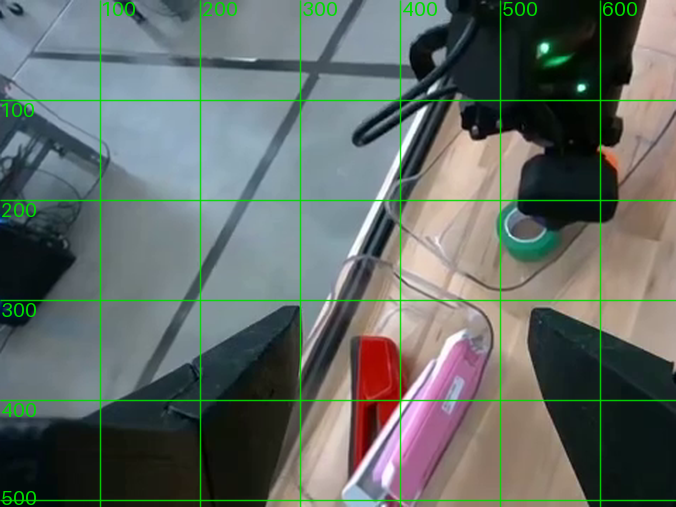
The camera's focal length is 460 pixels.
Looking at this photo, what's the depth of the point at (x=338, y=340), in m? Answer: 0.52 m
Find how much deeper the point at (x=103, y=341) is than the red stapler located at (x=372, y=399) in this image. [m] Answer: 1.77 m
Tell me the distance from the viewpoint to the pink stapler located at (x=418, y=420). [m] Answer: 0.35 m
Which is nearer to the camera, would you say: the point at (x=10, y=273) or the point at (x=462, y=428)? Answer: the point at (x=462, y=428)
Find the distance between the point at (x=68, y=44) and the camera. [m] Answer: 4.14 m
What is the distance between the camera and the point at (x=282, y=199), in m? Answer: 1.99 m
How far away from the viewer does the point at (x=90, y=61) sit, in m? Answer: 3.75 m
